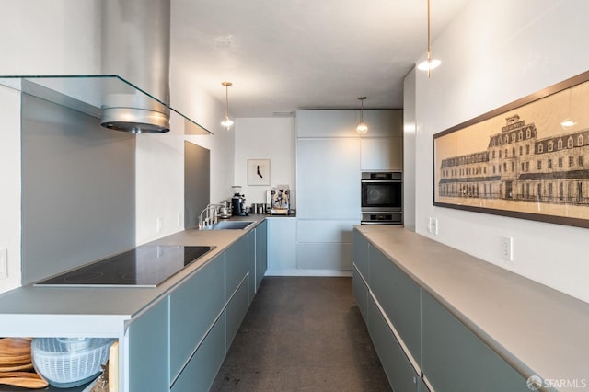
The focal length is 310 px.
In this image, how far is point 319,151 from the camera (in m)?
4.56

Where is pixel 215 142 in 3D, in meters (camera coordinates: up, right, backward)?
(0.72, -1.05, -4.12)

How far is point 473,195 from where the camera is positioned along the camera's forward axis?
74.6 inches

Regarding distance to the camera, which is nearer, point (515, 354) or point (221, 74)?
point (515, 354)

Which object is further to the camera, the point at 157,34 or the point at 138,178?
the point at 138,178

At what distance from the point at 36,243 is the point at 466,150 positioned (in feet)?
7.81

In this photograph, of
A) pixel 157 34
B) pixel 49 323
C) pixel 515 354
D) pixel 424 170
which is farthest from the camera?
pixel 424 170

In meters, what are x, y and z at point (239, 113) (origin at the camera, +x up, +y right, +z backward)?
(1.31, -0.87, -4.91)

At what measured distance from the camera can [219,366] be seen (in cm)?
210

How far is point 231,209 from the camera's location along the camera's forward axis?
177 inches

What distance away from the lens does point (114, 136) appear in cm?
190

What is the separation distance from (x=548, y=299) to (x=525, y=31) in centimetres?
119

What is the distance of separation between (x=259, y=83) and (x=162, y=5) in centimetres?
180

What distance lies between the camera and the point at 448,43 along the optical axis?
222 cm

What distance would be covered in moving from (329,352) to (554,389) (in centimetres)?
206

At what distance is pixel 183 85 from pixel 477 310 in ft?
9.79

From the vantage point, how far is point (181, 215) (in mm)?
3000

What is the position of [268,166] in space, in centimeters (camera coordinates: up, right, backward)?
(50, -44, -518)

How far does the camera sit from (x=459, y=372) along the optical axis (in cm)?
105

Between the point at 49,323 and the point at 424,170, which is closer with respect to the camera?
the point at 49,323

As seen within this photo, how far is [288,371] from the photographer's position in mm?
2254

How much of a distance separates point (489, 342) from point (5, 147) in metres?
1.83

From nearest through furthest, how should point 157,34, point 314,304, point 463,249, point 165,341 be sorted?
point 165,341, point 157,34, point 463,249, point 314,304
